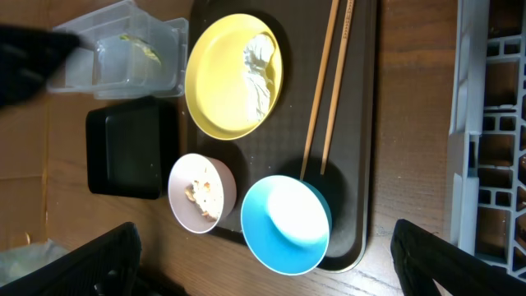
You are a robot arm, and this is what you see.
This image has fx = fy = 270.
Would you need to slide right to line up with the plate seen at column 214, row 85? Nope.
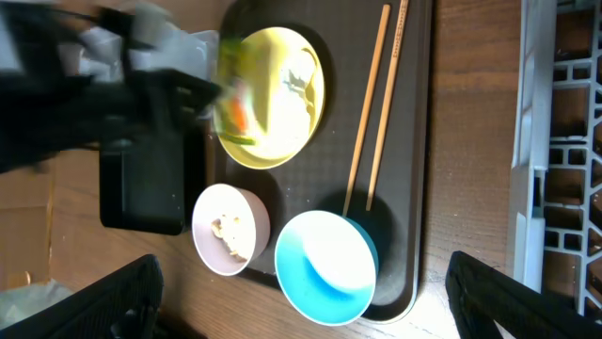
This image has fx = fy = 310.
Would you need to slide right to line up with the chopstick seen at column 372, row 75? Yep.
